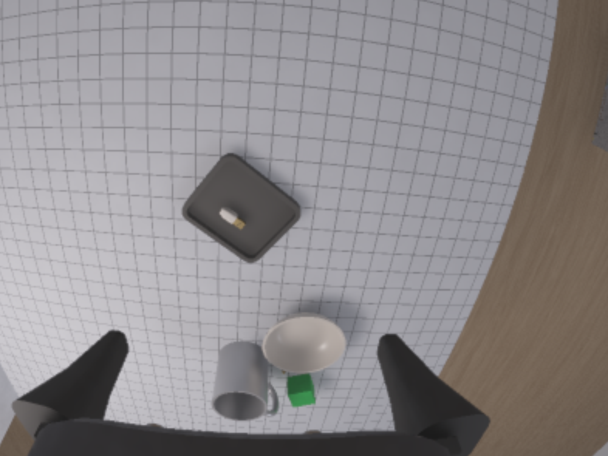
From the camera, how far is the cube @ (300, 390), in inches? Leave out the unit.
20.4
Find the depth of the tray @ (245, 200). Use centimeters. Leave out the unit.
39.9
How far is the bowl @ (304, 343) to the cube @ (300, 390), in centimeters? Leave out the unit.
7.7
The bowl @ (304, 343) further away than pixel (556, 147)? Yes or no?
No
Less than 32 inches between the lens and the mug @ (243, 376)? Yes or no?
Yes
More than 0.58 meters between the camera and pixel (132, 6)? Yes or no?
No
